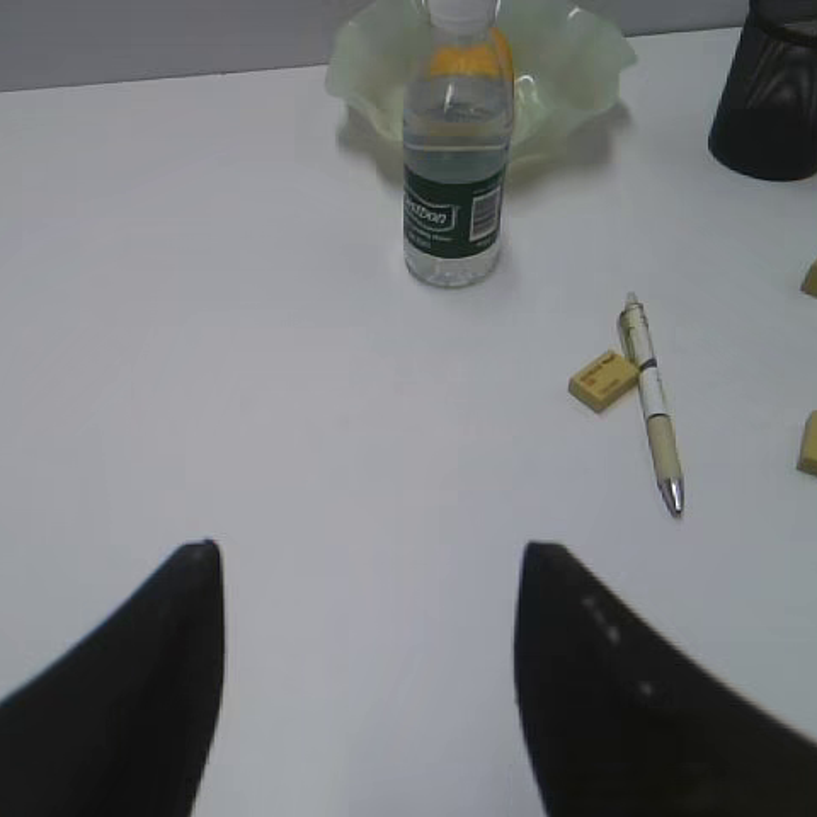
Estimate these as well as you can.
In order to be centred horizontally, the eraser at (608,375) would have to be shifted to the left.
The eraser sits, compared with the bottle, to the right in the photo.
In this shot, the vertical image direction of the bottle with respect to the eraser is up.
